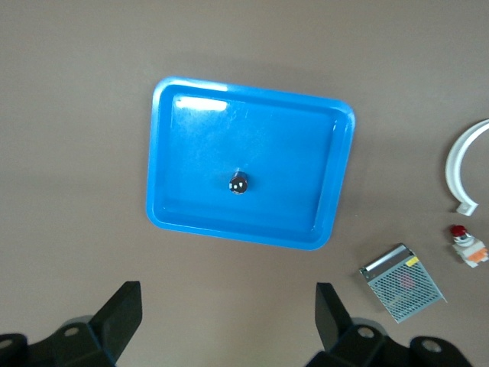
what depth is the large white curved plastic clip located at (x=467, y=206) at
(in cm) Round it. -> The camera is 52 cm from the large white curved plastic clip located at (x=467, y=206).
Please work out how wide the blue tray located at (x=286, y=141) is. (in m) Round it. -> Probably around 0.33 m.
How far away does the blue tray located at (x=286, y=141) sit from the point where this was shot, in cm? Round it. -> It's roughly 52 cm from the lens.
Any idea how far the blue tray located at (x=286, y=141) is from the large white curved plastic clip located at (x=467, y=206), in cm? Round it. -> roughly 34 cm
